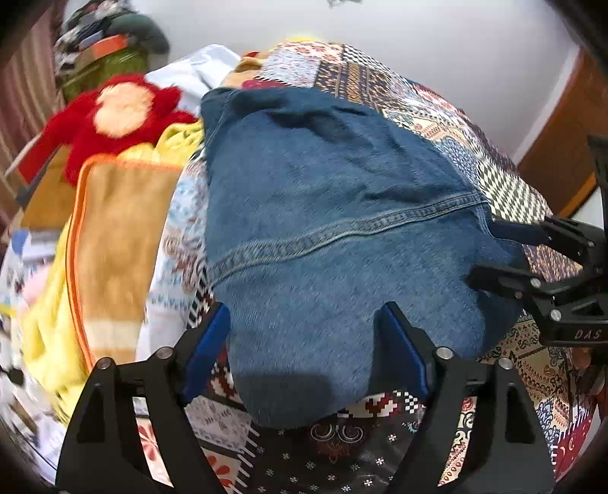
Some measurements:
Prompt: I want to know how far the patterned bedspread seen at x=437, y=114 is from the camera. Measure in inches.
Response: 13.8

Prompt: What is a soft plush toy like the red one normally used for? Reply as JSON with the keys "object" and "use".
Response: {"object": "red plush toy", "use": "playing with or cuddling"}

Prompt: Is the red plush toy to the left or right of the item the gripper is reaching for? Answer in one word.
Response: Left

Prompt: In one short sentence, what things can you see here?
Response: A piece of blue denim clothing lies on a patchwork-patterned cover, with a red plush toy, yellow and orange-edged cloths, and black gripper arms around it.

